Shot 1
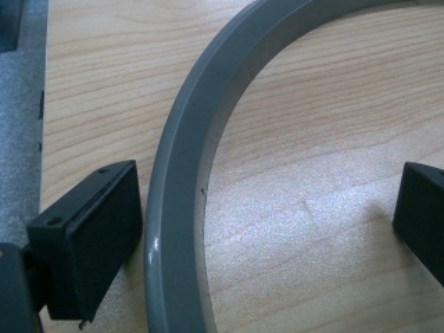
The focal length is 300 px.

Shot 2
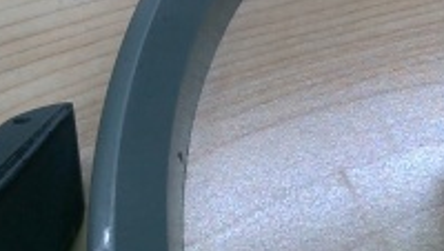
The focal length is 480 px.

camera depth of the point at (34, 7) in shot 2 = 12.5 cm.
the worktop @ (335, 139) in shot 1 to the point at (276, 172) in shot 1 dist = 2.7 cm.
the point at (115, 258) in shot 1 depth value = 7.7 cm.
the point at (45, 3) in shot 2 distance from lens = 12.6 cm.
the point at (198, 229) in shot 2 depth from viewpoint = 9.9 cm.
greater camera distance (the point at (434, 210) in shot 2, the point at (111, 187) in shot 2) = The point at (434, 210) in shot 2.
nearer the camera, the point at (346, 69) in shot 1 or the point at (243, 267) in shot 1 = The point at (243, 267) in shot 1.
